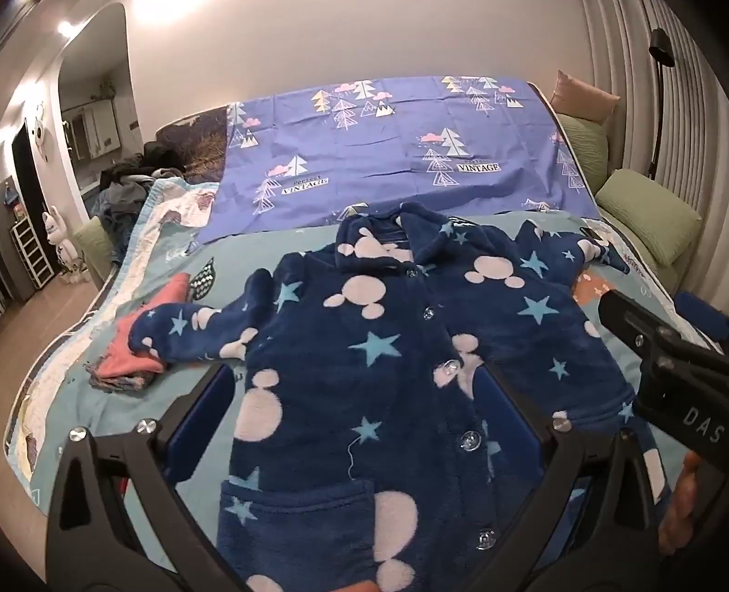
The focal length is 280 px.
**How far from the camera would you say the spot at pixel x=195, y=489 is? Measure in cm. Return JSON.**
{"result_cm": 19.5}

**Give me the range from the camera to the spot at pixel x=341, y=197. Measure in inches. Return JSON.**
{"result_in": 31.7}

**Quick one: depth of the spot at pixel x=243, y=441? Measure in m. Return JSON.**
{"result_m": 0.212}

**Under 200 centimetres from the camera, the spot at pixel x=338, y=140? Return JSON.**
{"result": true}

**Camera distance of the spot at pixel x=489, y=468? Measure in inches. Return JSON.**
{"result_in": 6.9}

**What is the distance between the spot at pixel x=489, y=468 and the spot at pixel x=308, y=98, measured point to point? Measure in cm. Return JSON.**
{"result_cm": 137.1}

